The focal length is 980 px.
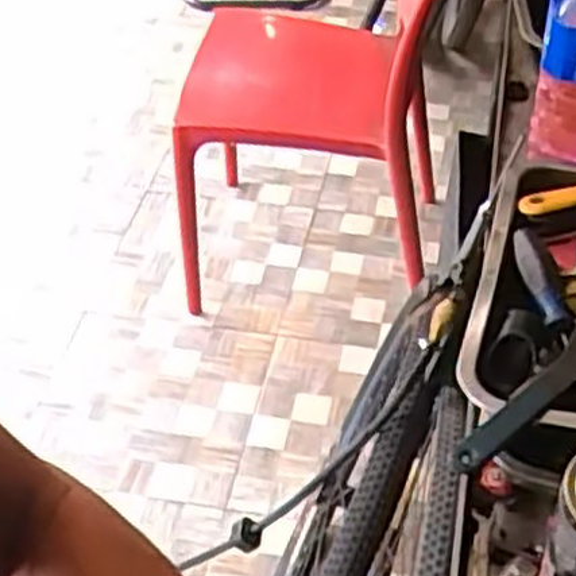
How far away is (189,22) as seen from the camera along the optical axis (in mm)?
2677

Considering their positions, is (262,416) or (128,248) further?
(128,248)

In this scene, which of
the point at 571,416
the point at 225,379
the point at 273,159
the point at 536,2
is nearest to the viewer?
the point at 571,416

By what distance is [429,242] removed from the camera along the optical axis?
2075 mm

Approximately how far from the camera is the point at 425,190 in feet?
7.170

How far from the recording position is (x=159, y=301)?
2.002 metres

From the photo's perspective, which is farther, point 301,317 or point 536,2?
point 301,317

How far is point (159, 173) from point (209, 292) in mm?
390

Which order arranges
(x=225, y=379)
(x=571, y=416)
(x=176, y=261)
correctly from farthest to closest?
(x=176, y=261), (x=225, y=379), (x=571, y=416)

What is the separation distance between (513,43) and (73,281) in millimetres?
1290

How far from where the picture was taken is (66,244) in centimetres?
217.3

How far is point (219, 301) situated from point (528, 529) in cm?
141.3

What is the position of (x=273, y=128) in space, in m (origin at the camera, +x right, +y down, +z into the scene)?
(-0.025, -0.270, 1.653)

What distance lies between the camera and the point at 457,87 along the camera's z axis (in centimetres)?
259.1

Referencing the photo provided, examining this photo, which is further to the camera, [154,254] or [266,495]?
[154,254]

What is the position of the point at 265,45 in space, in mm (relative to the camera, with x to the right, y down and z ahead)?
(-46, -488, 1953)

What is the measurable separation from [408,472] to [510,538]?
539 millimetres

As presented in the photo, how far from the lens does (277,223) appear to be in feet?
7.133

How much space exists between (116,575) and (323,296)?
5.294 feet

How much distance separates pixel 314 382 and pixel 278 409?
0.116m

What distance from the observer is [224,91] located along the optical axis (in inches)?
68.02

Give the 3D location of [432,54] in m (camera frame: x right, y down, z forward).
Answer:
(0.389, -0.630, 2.603)

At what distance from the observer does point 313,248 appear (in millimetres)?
2112
